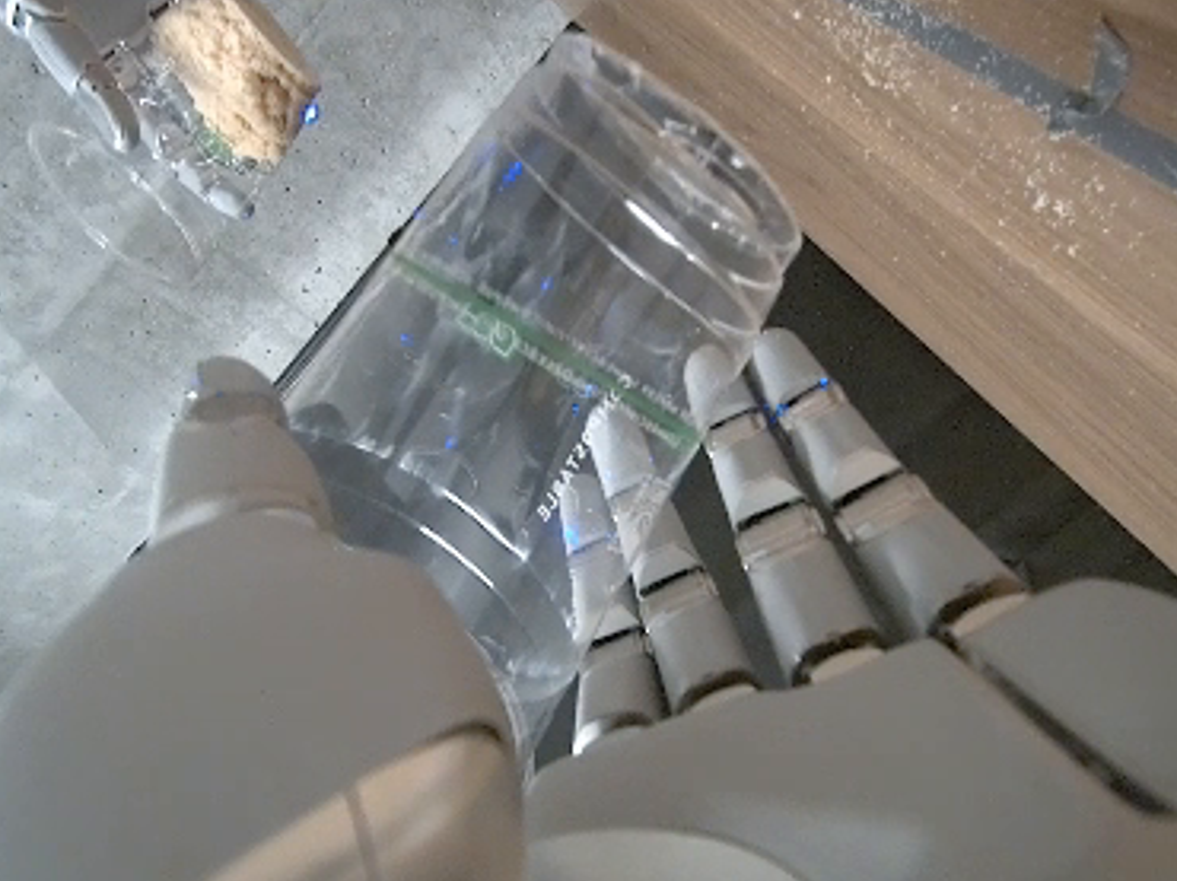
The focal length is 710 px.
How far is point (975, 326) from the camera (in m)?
0.41
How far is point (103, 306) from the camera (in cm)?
89.6
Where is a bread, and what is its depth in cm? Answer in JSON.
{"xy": [224, 42], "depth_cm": 32.9}
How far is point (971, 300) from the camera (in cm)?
39.5
